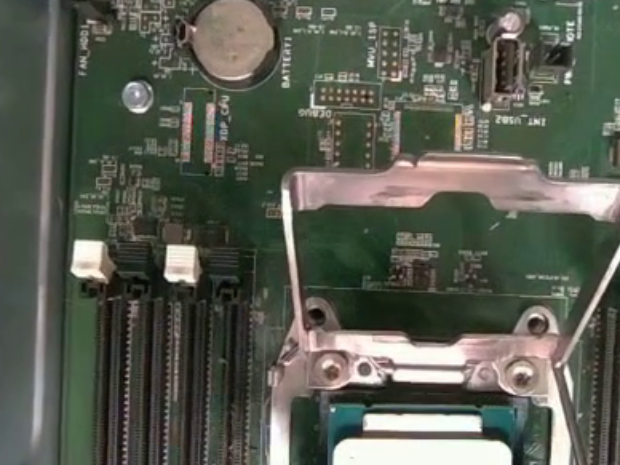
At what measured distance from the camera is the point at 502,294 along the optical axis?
0.516 ft

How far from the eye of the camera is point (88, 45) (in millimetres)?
168

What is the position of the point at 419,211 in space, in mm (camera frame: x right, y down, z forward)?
(28, -5, 161)

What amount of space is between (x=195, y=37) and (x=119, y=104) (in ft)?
0.087

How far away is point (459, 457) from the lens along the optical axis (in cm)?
14.0

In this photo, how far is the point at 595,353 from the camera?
15.4 cm

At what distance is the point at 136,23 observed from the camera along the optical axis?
0.167 meters

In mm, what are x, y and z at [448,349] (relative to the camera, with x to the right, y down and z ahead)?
(34, 28, 150)

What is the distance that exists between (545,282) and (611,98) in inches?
1.98

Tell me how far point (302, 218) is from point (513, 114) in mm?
60

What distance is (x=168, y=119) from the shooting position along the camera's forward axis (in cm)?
16.6

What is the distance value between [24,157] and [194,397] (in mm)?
69

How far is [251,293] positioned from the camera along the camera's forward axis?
0.162m

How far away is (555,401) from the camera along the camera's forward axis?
0.154 m

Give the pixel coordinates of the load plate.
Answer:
(457, 186)
